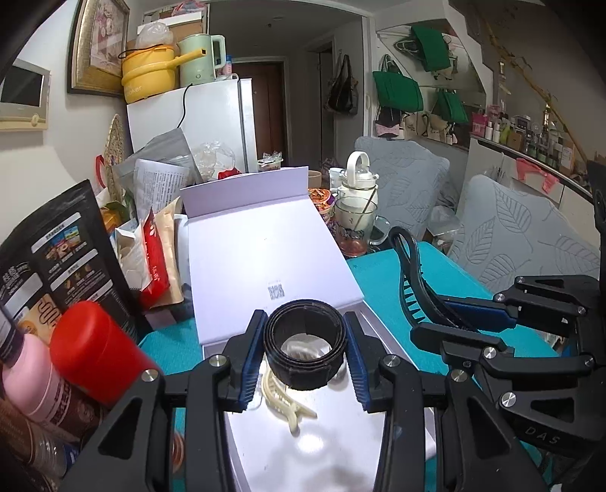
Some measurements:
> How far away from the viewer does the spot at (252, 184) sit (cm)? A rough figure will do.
about 37 cm
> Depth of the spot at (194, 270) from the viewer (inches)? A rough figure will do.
about 12 in
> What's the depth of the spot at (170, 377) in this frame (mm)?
about 70 mm
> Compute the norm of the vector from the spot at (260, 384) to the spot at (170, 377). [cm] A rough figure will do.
about 20 cm
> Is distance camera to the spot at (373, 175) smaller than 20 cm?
no
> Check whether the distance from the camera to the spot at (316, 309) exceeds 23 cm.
no
